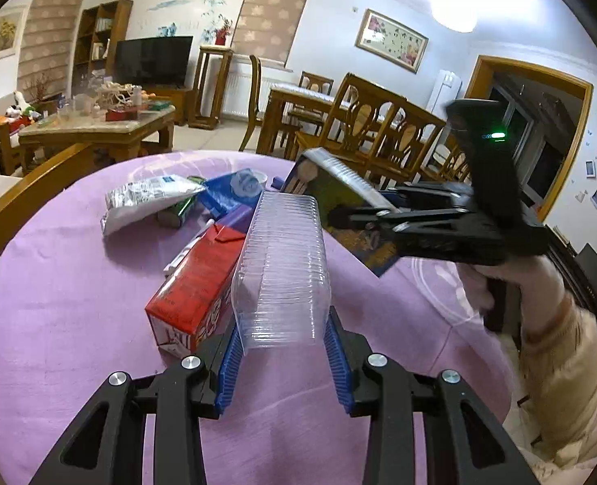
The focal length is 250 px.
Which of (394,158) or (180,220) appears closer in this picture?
(180,220)

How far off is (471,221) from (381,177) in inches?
110.08

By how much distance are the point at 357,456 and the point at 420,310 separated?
6.59 inches

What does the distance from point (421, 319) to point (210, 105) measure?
3.540 metres

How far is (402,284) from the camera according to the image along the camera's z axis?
0.262 m

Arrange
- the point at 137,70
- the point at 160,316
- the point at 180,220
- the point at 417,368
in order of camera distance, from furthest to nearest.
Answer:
the point at 137,70, the point at 180,220, the point at 417,368, the point at 160,316

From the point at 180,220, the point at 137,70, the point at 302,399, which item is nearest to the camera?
the point at 302,399

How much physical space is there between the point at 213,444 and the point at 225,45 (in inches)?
148.89

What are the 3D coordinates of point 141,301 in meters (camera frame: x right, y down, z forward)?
(-0.118, 0.043, 0.158)

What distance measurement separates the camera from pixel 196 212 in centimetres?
26.0

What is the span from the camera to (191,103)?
268.1cm

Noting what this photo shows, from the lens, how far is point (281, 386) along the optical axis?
0.471 ft

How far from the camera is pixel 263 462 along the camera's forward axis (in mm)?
100

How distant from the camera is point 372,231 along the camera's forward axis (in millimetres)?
188

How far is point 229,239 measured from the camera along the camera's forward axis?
168 millimetres

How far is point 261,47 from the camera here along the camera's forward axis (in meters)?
2.659

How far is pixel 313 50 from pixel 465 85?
2.382 m

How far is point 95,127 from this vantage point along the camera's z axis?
1127mm

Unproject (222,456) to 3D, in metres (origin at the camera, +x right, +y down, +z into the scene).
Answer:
(-0.041, 0.118, 0.096)

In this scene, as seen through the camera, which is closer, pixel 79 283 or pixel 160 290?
pixel 160 290

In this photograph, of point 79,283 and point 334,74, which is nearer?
point 79,283

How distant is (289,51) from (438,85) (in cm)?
213.0

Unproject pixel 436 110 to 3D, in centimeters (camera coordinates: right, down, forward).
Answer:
(196.6, -187.4, 280.8)
